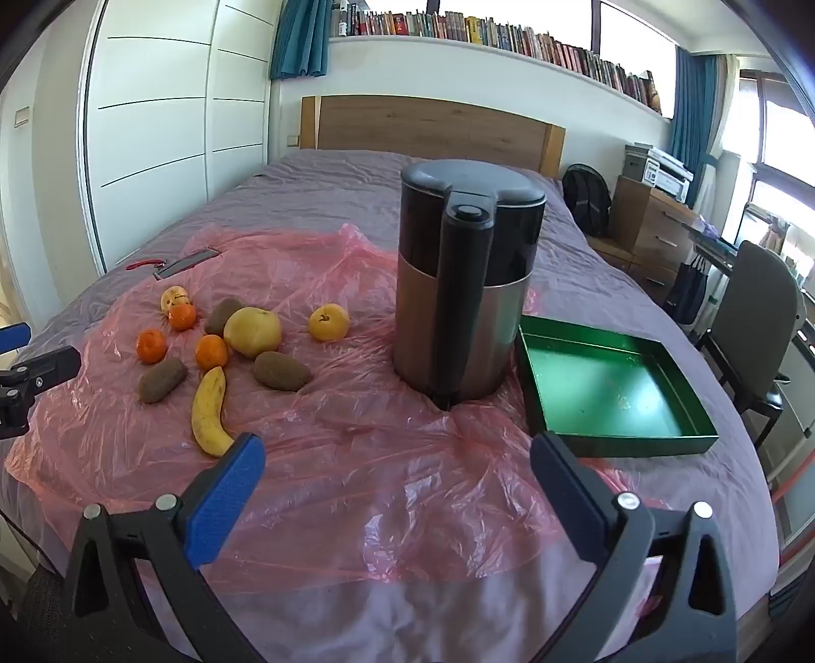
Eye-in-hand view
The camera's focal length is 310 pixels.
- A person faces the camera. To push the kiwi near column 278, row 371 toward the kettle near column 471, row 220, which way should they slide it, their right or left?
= left
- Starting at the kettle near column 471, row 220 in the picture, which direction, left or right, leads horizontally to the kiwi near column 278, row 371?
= left
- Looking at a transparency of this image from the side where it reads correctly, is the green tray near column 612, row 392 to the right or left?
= right
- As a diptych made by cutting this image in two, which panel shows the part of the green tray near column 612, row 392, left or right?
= right
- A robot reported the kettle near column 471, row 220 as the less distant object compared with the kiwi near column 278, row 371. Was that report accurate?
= yes
